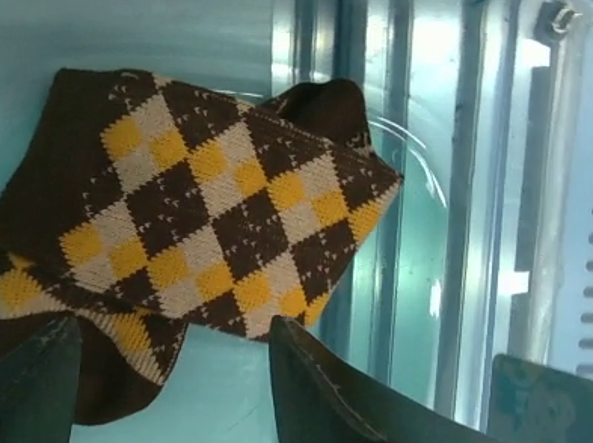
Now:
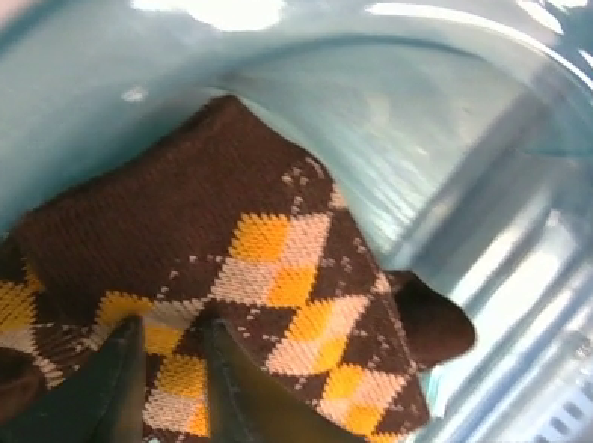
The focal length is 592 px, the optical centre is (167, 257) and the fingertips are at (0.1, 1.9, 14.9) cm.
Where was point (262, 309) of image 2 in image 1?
[159, 177]
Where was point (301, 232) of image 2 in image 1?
[145, 115]
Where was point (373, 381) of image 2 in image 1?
[309, 174]
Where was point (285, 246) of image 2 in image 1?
[140, 129]
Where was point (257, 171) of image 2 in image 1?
[90, 106]
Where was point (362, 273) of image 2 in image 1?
[220, 108]
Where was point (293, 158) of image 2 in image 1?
[110, 81]
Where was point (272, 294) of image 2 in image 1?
[158, 162]
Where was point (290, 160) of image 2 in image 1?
[108, 84]
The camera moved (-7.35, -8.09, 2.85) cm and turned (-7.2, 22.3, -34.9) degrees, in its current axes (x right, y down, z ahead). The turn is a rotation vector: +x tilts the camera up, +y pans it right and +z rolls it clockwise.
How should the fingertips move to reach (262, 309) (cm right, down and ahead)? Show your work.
In image 1: (159, 177)
Lens distortion: small
Corrected for the turn = (159, 177) rotated by (7.2, -22.3, 34.9) degrees = (5, 33)
Shift in y = 33 - 309 = -276 px
Pixels from centre = 33 - 257 = -224 px
Depth = (focal length * move down - pixels from centre * move ahead) / shift = (592 * (-8.09) - (-224) * 2.85) / (-276) = (-4789.28 - (-638.4)) / (-276) = -4150.88 / (-276) = 15.0 cm
Right of the camera = (x - centre x) * depth / focal length = (262 - 167) * 15.0 / 592 = 2.4 cm
Down from the camera = (y - centre y) * depth / focal length = (309 - 257) * 15.0 / 592 = 1.3 cm
From the fingertips = (right, down, depth) - fingertips = (2.4, 1.3, 15.0) - (0.1, 1.9, 14.9) = (2.3, -0.6, 0.1) cm
Between the fingers? maybe
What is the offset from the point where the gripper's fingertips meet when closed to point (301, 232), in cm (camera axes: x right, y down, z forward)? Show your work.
In image 1: (145, 115)
Lens distortion: small
Corrected for the turn = (145, 115) rotated by (7.2, -22.3, 34.9) degrees = (31, -33)
Shift in x = 31 - 301 = -270 px
Pixels from centre = 31 - 167 = -136 px
Depth = (focal length * move right - pixels from centre * move ahead) / shift = (592 * (-7.35) - (-136) * 2.85) / (-270) = (-4351.2 - (-387.6)) / (-270) = -3963.6 / (-270) = 14.7 cm
Right of the camera = (x - centre x) * depth / focal length = (301 - 167) * 14.7 / 592 = 3.3 cm
Down from the camera = (y - centre y) * depth / focal length = (232 - 257) * 14.7 / 592 = -0.6 cm
From the fingertips = (right, down, depth) - fingertips = (3.3, -0.6, 14.7) - (0.1, 1.9, 14.9) = (3.2, -2.5, -0.2) cm
Between the fingers? no
